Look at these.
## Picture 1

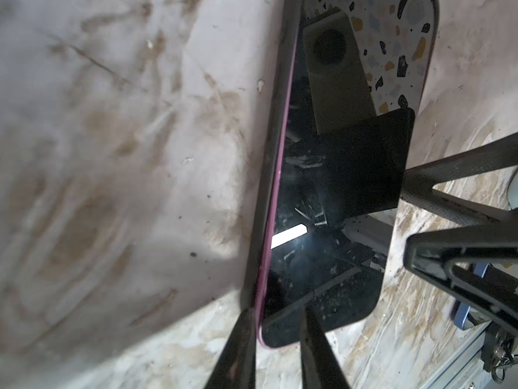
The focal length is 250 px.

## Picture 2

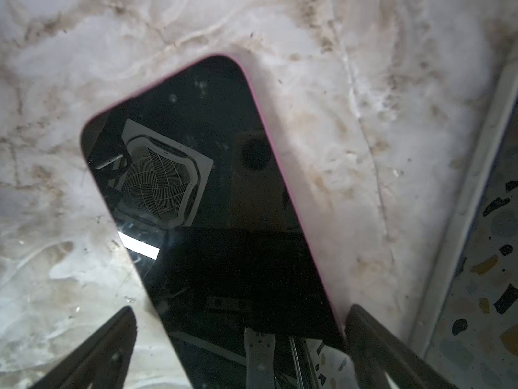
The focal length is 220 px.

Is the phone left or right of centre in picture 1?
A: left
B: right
B
